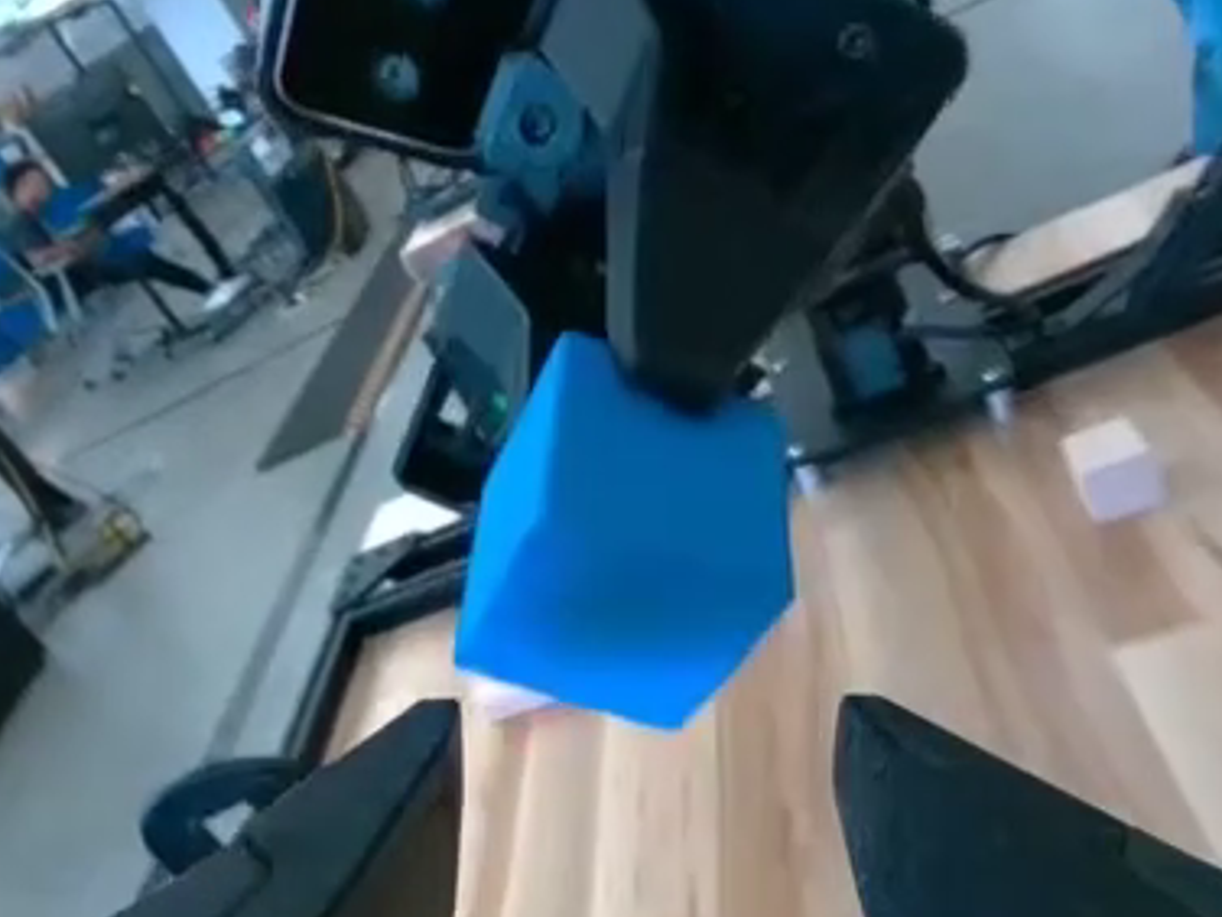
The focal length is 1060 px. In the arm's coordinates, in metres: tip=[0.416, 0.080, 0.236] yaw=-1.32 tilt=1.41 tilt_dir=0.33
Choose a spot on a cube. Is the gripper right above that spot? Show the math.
Cube: at (625, 567)
Going straight down, the gripper lands: below the image
Error right in the image ≈ 0.005 m
Error up in the image ≈ 0.006 m
Image right, in the arm's axes = (cos(yaw), sin(yaw)) = (cos(-1.32), sin(-1.32)) = (0.248, -0.969)
Image up, in the arm's axes = (-sin(yaw), cos(yaw)) = (0.969, 0.248)
Move = error right × image right + error up × image up = 0.005 × (0.248, -0.969) + 0.006 × (0.969, 0.248) = (0.007, -0.003) m
Target = tip + move = (0.416, 0.080) + (0.007, -0.003) = (0.423, 0.077) m
Distance to move = √(0.007² + (-0.003)²) = 0.008 m
Lined up (within 0.02 m)? 0.008 < 0.02, so yes
